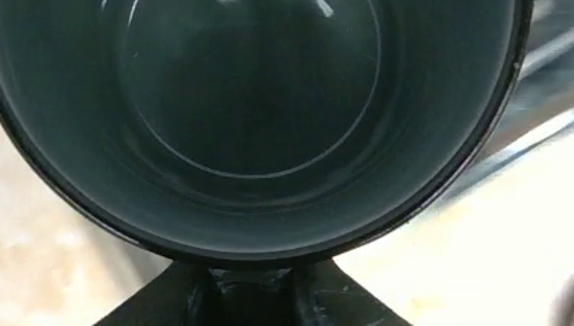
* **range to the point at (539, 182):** 35 cm.
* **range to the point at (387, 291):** 35 cm.
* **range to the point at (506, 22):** 10 cm.
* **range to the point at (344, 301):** 9 cm.
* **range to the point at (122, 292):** 35 cm.
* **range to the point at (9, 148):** 35 cm.
